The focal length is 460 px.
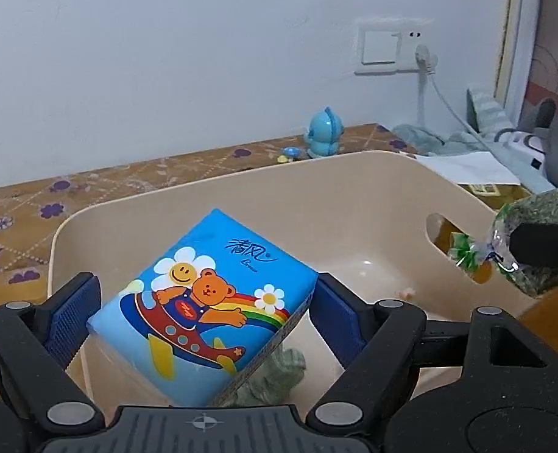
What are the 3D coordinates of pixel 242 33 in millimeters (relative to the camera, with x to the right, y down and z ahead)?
(-44, -254, 561)

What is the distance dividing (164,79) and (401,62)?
398 mm

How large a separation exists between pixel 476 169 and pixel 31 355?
513 mm

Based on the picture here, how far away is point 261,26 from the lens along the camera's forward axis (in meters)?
0.569

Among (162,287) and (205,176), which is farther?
(205,176)

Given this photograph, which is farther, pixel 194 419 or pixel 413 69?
pixel 413 69

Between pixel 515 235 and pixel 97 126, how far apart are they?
1.669ft

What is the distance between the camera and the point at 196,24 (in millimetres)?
526

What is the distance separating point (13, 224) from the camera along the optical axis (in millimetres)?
457

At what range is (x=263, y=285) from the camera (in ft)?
0.462

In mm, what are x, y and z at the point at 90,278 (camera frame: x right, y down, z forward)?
(-58, 17, 133)

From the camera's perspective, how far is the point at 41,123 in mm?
500

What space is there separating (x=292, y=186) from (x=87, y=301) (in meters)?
0.258

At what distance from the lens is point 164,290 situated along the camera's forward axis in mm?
134

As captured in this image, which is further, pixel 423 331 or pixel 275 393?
pixel 275 393

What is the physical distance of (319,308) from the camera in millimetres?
142

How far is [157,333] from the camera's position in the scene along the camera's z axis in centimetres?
12.4

